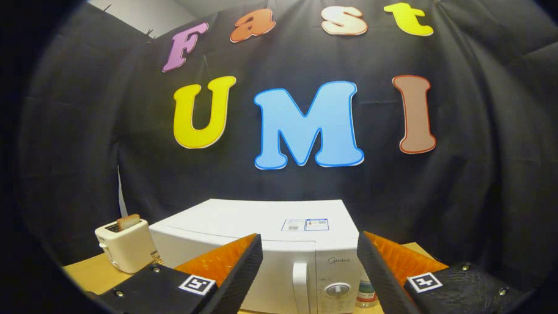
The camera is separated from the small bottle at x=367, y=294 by 253 mm.
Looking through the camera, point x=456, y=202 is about 436 mm away.
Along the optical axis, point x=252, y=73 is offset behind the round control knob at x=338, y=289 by 441 mm.
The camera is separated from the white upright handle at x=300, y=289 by 231 mm.
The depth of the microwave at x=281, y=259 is 247 mm.
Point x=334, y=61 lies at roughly 585 mm from the camera.
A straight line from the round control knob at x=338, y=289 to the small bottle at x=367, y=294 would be 89 mm long.
